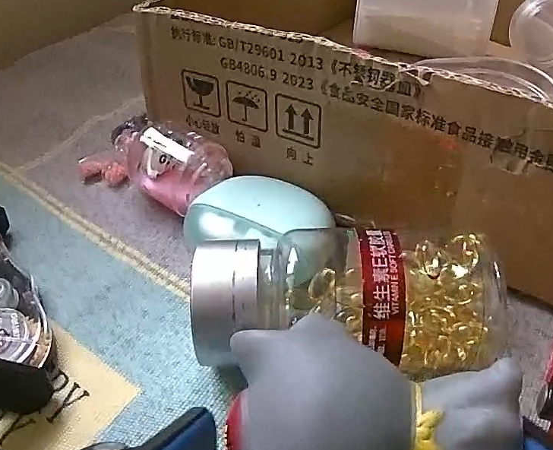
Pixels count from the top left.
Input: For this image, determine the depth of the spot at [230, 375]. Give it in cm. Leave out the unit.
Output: 18.4
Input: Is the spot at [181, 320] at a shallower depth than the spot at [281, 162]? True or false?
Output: true
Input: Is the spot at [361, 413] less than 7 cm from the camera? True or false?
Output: false
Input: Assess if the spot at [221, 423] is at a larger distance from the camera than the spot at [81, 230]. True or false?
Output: false
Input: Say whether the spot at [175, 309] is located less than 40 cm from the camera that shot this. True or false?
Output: true
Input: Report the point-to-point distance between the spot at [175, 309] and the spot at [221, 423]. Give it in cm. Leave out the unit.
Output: 5.1
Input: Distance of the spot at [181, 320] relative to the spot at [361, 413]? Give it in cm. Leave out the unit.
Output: 9.6
